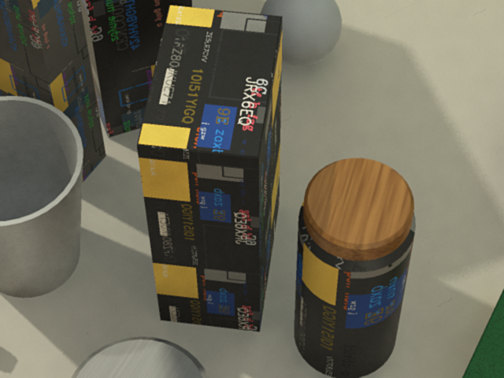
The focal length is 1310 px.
Estimate the real-world distance between the box near (213, 164) and the surface at (483, 334). In mm, please.
Answer:
From the box near (213, 164) to the surface at (483, 334) it is 208 millimeters.
Estimate the real-world distance between the jar near (352, 266) and the ball near (306, 28). In mm, please.
Answer:
From the jar near (352, 266) to the ball near (306, 28) it is 248 millimeters.
Estimate the real-world distance between the surface at (353, 353) and the surface at (406, 140). In mm, please.
Answer:
From the surface at (353, 353) to the surface at (406, 140) it is 188 millimeters.
Estimate the real-world distance between the surface at (323, 330) and the surface at (357, 153). In mm, please.
Answer:
From the surface at (323, 330) to the surface at (357, 153) it is 175 millimeters.
Estimate the real-world distance between the surface at (171, 171) and the surface at (279, 221). In mm, please.
Answer:
From the surface at (171, 171) to the surface at (279, 221) it is 187 millimeters.
Distance of the jar near (352, 266) from the lens (mm)?
Answer:
In camera coordinates, the jar near (352, 266) has a depth of 668 millimeters.
What is the distance between the camera and the ball near (306, 28) (mm)?
Answer:
Looking through the camera, the ball near (306, 28) is about 868 millimeters away.
